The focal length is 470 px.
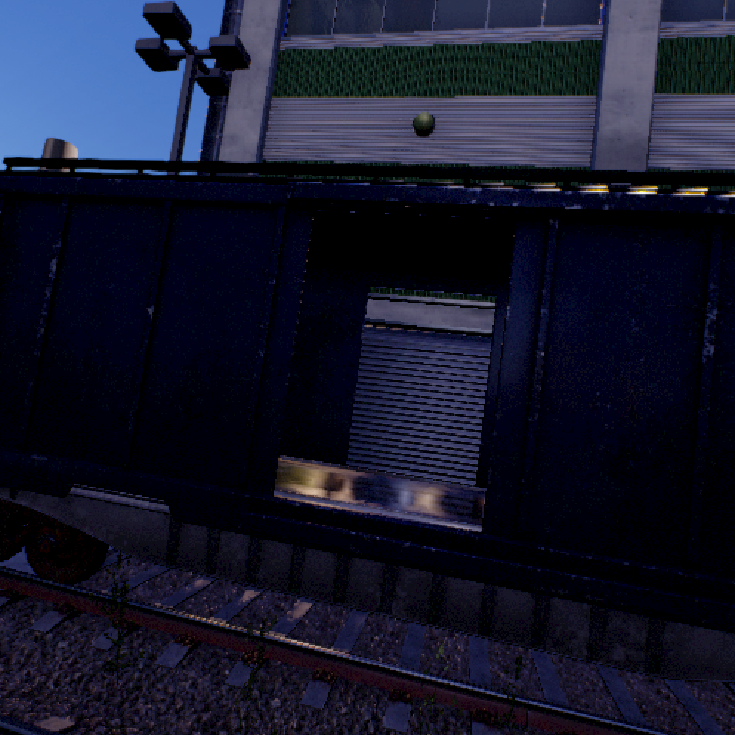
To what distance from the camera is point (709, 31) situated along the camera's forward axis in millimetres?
9157

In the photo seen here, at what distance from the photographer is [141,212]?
5296mm

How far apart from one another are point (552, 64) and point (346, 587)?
10.6m

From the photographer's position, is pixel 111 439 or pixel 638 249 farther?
pixel 111 439

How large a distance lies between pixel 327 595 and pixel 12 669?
2.96m

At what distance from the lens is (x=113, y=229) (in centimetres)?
535

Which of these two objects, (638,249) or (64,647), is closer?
(638,249)

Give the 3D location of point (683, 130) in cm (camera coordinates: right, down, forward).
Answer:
(608, -454, 906)

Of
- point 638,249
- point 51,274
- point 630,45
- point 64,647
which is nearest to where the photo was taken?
point 638,249

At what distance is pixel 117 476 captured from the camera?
4.99 meters

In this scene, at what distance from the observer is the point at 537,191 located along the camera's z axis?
4.26 meters

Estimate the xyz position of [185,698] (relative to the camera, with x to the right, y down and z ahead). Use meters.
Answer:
(-1.63, 2.96, 4.24)

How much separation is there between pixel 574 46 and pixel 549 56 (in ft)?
1.69

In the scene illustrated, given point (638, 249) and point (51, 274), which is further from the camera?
point (51, 274)

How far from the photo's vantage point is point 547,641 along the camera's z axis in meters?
4.17

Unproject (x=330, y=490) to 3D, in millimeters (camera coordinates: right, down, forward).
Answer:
(-425, 1415, 5457)

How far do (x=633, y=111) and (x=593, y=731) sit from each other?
32.8ft

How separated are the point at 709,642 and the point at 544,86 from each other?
9938 millimetres

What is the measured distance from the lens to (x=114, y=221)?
5356 millimetres

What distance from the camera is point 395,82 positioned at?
1037 cm

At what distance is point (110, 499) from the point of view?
5039 mm

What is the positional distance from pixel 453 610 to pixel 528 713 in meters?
1.15

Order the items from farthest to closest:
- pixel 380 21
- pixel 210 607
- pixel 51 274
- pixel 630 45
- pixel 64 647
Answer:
pixel 380 21 > pixel 630 45 > pixel 210 607 > pixel 51 274 > pixel 64 647
